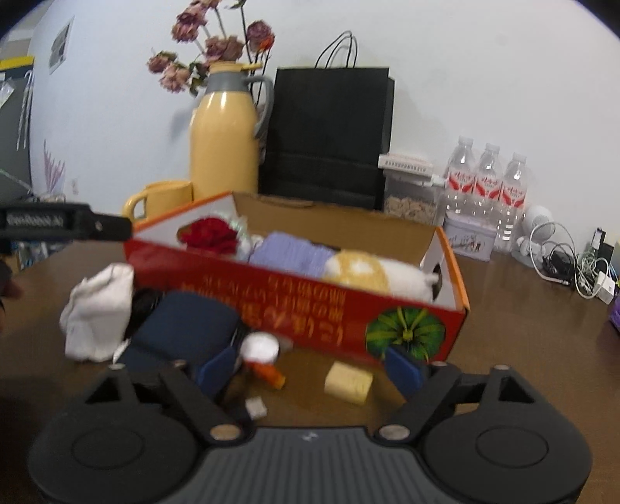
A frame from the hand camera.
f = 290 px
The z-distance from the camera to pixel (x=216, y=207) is 41cm.
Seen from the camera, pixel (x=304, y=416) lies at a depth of 18cm.
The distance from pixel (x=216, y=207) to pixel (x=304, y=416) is 34cm.
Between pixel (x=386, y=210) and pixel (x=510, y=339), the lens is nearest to pixel (x=510, y=339).
